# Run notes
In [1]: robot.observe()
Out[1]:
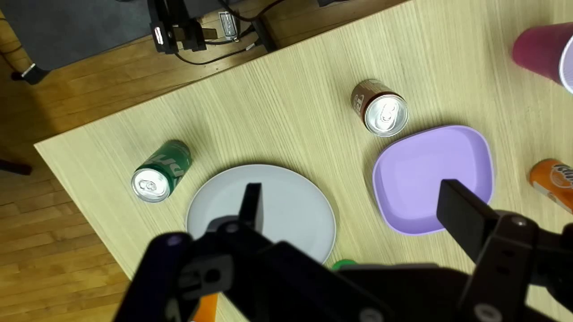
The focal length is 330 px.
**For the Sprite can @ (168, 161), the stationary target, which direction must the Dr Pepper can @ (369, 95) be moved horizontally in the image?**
left

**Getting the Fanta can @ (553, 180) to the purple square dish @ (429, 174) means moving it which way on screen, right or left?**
left

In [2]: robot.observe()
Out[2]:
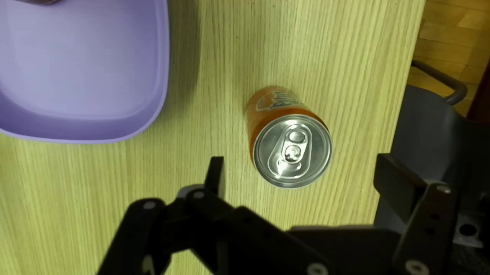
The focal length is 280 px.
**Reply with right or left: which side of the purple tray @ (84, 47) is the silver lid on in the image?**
right

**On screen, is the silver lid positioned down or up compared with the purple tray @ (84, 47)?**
down

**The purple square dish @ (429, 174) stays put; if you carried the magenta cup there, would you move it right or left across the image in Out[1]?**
left

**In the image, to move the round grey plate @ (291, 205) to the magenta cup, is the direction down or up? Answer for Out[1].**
up

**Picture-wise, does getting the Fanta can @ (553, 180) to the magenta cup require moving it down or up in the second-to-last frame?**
up

